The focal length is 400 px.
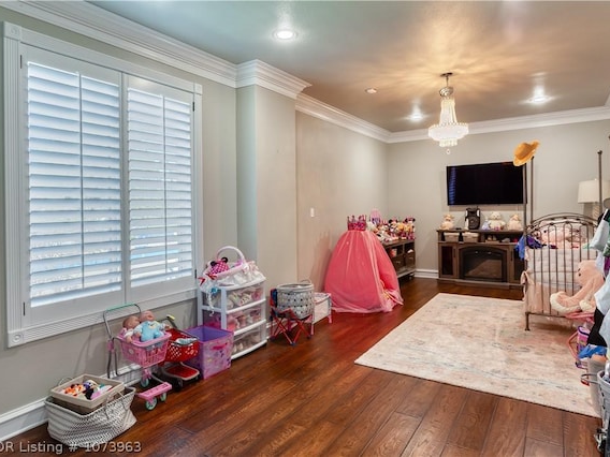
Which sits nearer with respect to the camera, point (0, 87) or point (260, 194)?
point (0, 87)

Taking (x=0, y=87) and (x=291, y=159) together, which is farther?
(x=291, y=159)

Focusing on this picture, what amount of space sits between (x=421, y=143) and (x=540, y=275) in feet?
12.0

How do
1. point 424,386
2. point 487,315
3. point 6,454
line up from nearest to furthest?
point 6,454
point 424,386
point 487,315

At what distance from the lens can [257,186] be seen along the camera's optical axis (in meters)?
3.71

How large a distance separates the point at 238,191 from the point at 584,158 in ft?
16.7

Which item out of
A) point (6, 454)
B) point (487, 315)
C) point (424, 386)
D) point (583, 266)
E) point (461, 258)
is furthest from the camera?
point (461, 258)

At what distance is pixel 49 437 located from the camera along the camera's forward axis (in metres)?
2.22

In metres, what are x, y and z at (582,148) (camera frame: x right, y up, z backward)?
(3.96, 1.14, -5.83)

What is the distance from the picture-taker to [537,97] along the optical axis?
4959mm

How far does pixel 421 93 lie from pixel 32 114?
12.7 feet

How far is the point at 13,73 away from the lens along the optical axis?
2.18 m

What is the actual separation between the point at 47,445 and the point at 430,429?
2.12m

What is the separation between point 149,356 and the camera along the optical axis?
2.55 metres

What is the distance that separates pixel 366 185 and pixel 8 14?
16.7ft

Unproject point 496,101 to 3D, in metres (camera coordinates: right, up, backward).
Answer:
(2.41, 1.60, -5.10)

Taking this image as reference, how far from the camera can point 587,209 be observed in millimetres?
5824

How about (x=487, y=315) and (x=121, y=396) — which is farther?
(x=487, y=315)

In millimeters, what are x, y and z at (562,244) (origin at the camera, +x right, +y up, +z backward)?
(3206, -195, -5082)

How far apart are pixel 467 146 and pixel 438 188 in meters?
0.81

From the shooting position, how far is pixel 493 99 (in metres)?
4.99

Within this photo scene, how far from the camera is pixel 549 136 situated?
6043 mm

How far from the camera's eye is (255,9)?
2.61m
